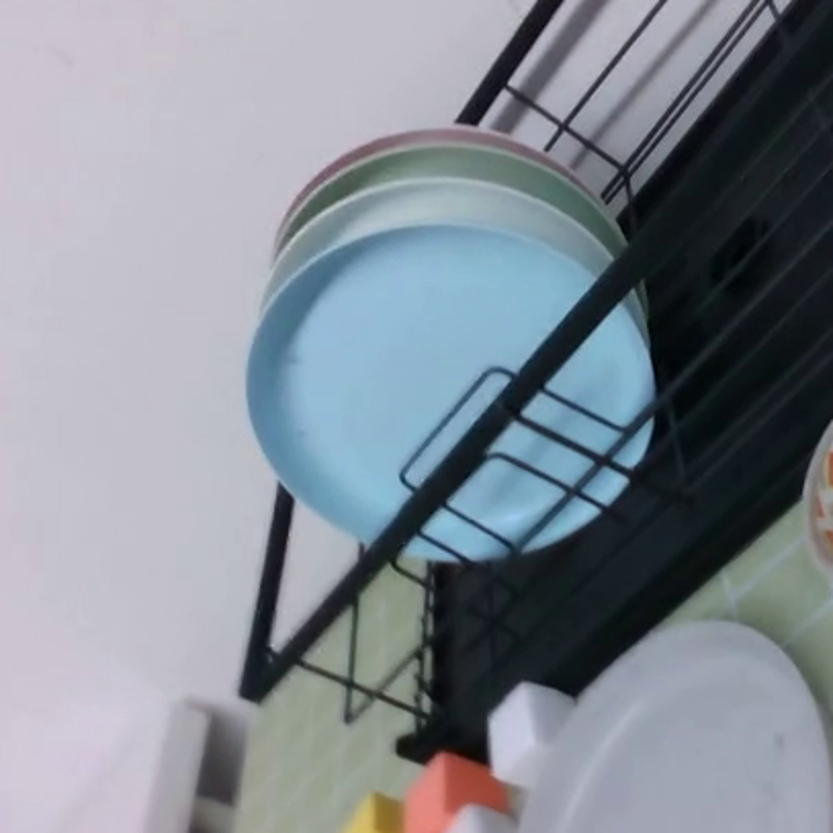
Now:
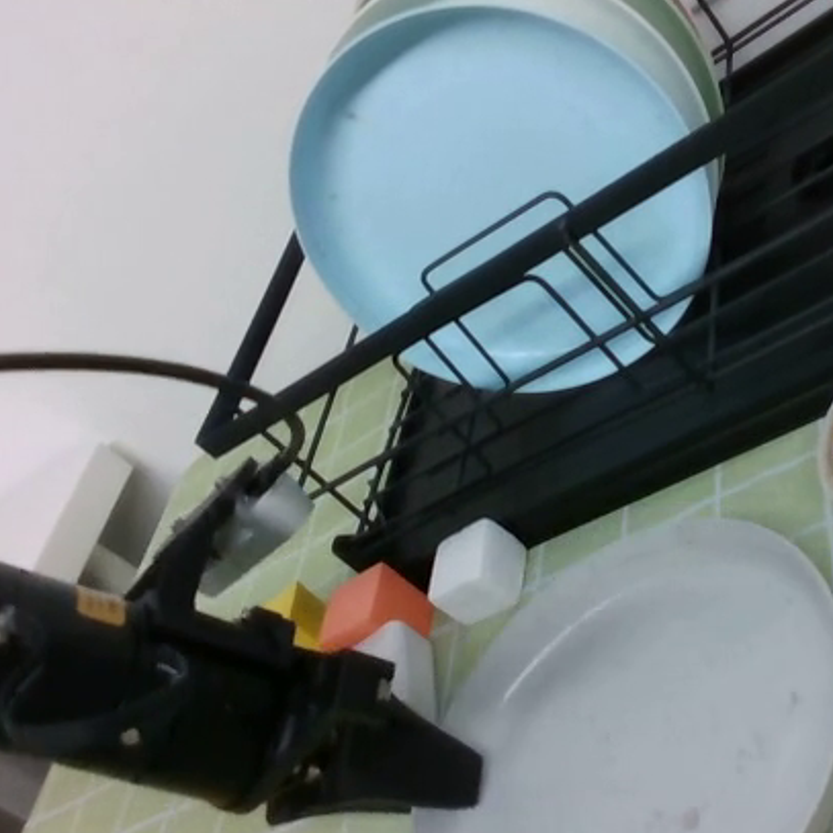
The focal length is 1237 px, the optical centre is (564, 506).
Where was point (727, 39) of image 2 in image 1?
[621, 167]
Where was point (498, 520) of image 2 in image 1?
[536, 680]
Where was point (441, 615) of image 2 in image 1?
[509, 786]
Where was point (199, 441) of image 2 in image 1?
[242, 692]
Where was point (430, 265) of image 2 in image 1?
[406, 464]
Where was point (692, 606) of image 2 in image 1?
[737, 716]
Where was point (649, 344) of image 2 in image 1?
[624, 478]
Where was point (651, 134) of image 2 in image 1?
[564, 287]
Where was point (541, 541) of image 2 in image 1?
[585, 688]
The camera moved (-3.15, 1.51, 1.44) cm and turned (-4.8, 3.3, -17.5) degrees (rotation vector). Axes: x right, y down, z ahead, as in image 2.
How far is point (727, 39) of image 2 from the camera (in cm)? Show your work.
In image 1: (621, 167)
Lens distortion: small
With the camera's turn undone = (621, 167) rotated by (4.8, -3.3, 17.5) degrees = (669, 79)
Disparity in x = 669 - 727 = -58 px
Pixels from centre = 669 - 564 = 105 px
Depth = (focal length * move right - pixels from centre * move ahead) / disparity = (1237 * (-3.15) - 105 * 1.44) / (-58) = (-3896.55 - 151.2) / (-58) = -4047.75 / (-58) = 69.8 cm
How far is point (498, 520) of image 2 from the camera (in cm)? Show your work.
In image 1: (536, 680)
Lens distortion: small
With the camera's turn undone = (536, 680) rotated by (4.8, -3.3, 17.5) degrees = (431, 550)
Disparity in x = 431 - 498 = -67 px
Pixels from centre = 431 - 564 = -133 px
Depth = (focal length * move right - pixels from centre * move ahead) / disparity = (1237 * (-3.15) - (-133) * 1.44) / (-67) = (-3896.55 - (-191.52)) / (-67) = -3705.03 / (-67) = 55.3 cm
